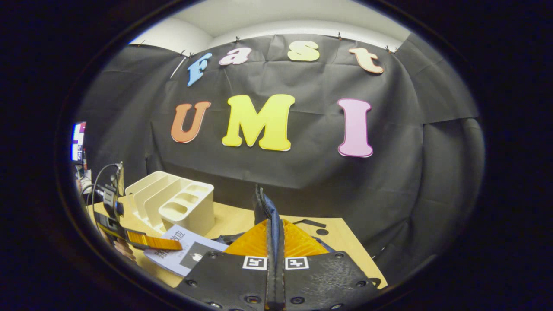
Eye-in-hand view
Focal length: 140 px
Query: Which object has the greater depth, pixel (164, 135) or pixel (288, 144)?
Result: Pixel (164, 135).
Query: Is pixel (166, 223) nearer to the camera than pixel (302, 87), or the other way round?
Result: Pixel (166, 223).
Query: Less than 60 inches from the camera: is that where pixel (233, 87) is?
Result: Yep.
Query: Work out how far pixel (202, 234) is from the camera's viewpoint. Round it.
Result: 16 inches.
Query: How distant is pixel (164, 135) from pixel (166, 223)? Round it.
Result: 33 inches.
